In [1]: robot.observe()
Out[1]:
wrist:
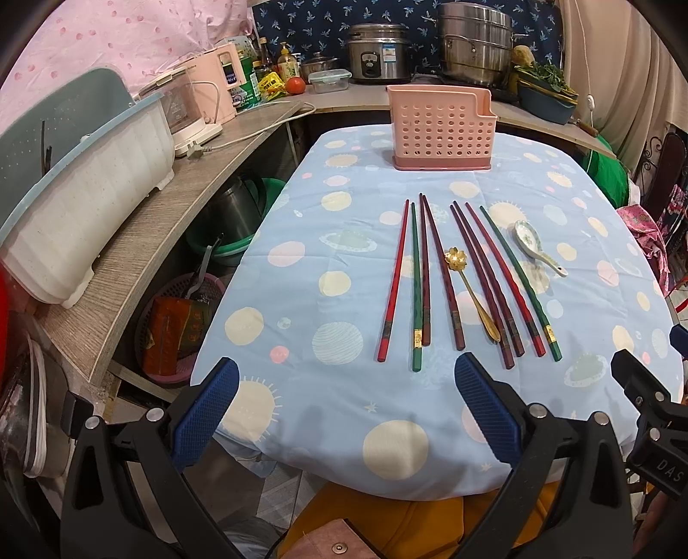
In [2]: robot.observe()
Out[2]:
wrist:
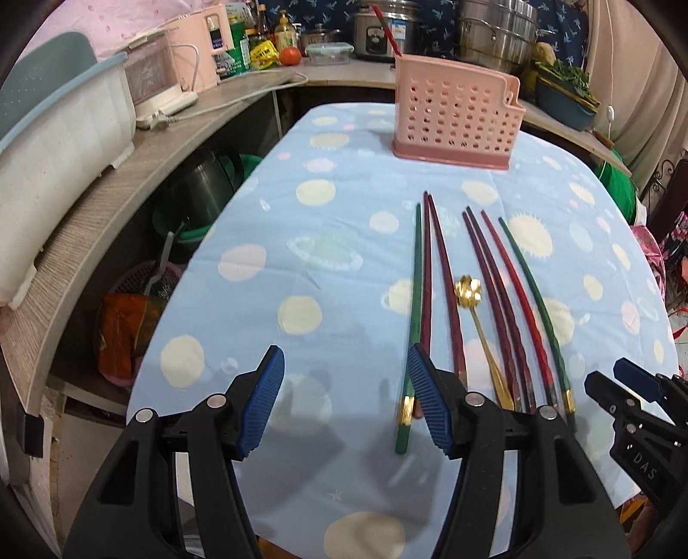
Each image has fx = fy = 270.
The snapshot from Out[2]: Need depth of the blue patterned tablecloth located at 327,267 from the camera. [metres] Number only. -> 0.233
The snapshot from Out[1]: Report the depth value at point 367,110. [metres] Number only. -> 0.634
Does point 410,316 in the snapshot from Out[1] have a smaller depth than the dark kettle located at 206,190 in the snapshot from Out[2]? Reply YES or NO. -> YES.
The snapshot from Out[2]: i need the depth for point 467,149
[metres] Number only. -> 0.311
